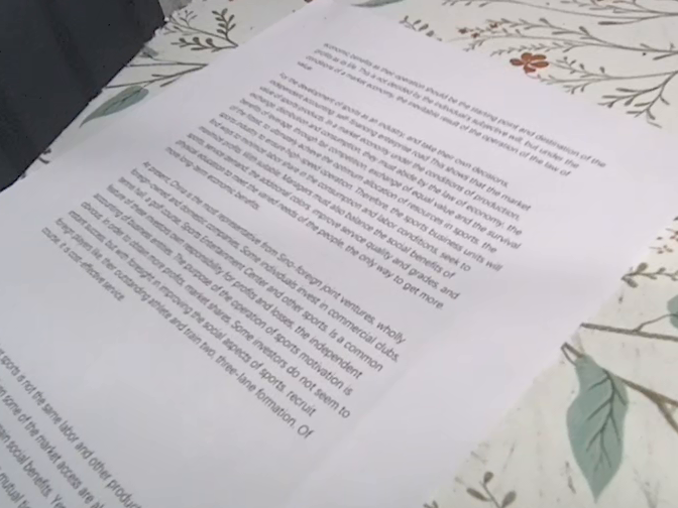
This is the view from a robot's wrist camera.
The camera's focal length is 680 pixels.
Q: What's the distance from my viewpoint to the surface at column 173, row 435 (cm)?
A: Around 19.0 cm
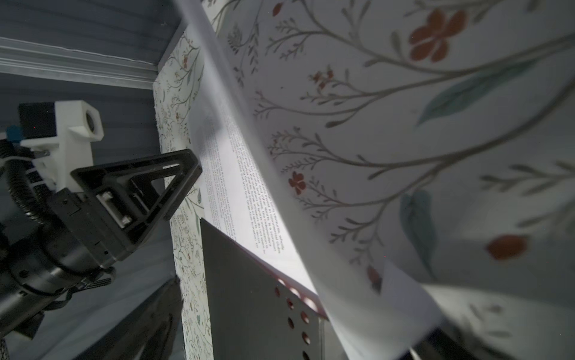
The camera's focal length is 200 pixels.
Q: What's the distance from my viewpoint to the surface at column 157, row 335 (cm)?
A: Around 7.7 cm
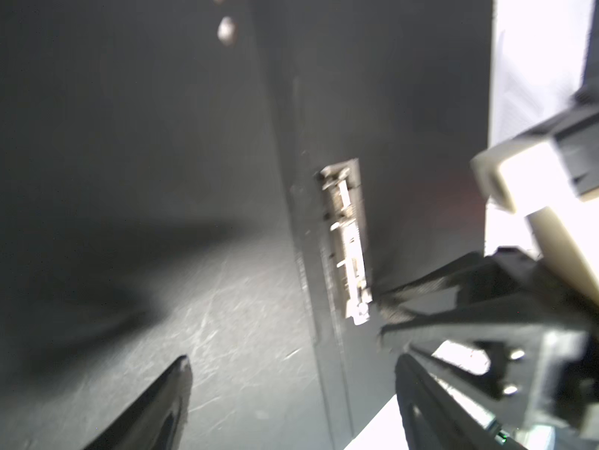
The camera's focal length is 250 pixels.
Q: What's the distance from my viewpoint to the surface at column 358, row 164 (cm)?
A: Around 17.0 cm
